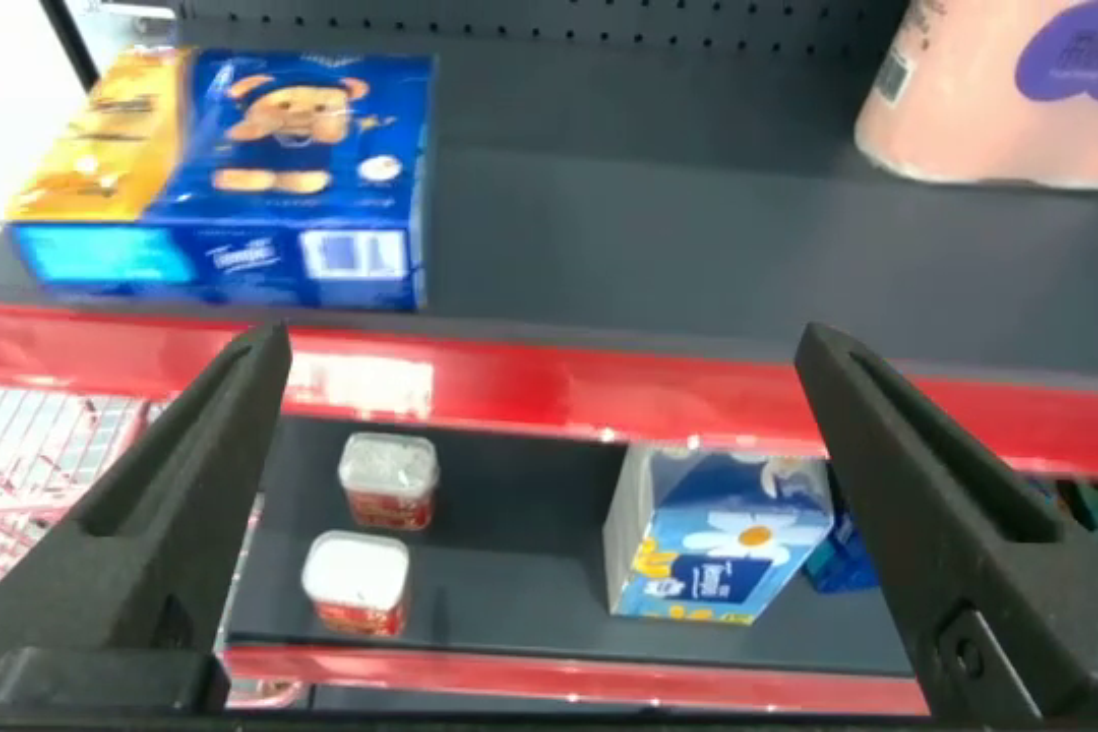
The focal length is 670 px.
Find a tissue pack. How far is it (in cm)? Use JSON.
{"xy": [222, 190], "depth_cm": 25.5}
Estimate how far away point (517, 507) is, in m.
0.701
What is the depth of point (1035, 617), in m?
0.068
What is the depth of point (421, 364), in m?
0.279
